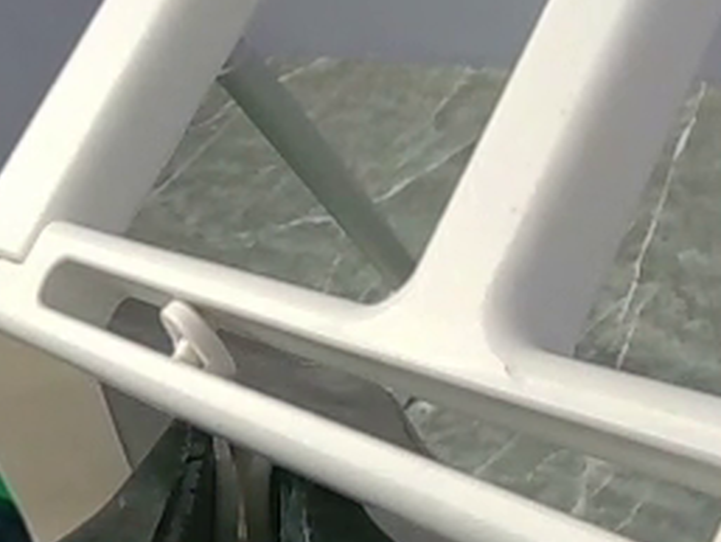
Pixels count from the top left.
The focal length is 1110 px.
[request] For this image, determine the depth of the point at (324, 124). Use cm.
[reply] 90.1 cm.
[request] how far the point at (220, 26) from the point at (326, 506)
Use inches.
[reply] 3.7 in.
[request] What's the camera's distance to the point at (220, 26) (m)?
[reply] 0.175 m.
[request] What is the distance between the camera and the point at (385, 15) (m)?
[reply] 0.865 m.
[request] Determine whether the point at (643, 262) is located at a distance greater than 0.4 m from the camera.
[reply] Yes.
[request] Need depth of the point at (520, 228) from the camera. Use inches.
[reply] 4.0 in.
